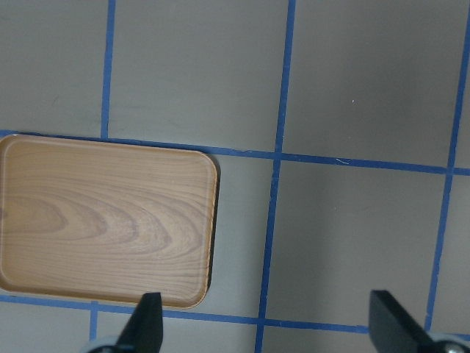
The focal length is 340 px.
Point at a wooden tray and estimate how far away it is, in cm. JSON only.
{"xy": [105, 220], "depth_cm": 48.5}
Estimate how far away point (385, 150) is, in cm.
47.7
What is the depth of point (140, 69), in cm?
47.1
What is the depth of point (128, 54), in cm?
47.0
